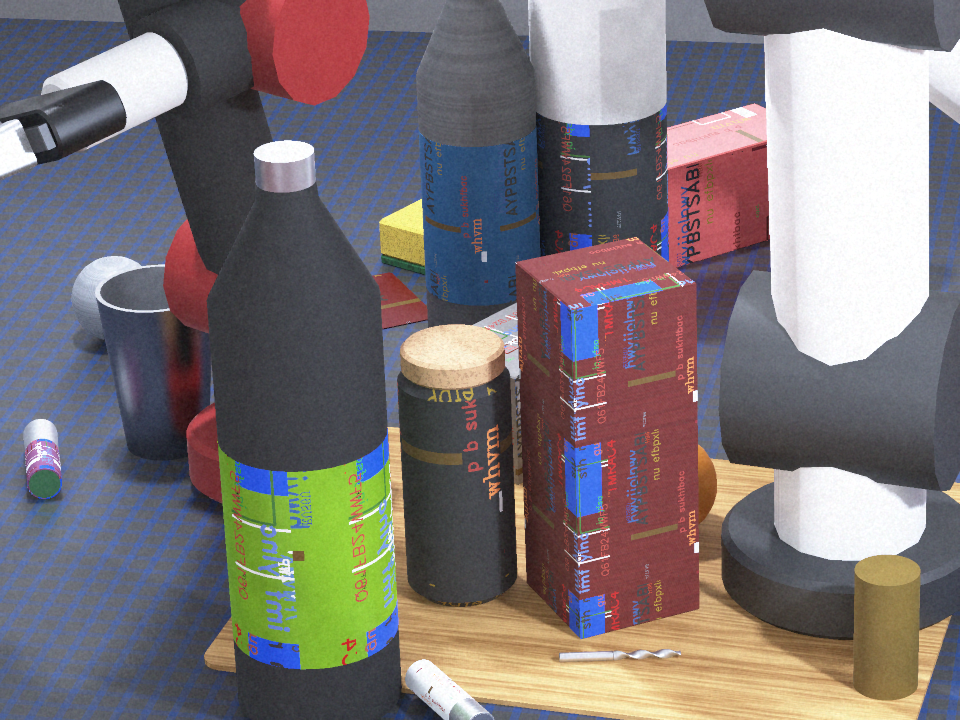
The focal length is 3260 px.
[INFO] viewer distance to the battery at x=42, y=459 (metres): 2.0
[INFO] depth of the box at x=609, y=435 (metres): 1.7
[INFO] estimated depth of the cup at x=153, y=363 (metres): 2.0
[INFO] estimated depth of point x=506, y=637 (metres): 1.8
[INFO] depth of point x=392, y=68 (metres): 2.6
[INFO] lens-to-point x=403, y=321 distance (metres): 2.2
